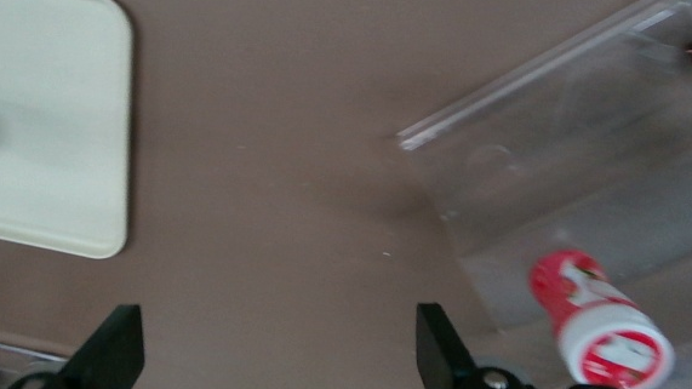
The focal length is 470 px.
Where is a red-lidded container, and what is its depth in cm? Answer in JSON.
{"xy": [596, 321], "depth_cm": 26.8}
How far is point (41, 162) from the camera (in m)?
0.47
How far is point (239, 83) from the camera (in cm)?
42.0
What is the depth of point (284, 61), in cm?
41.0
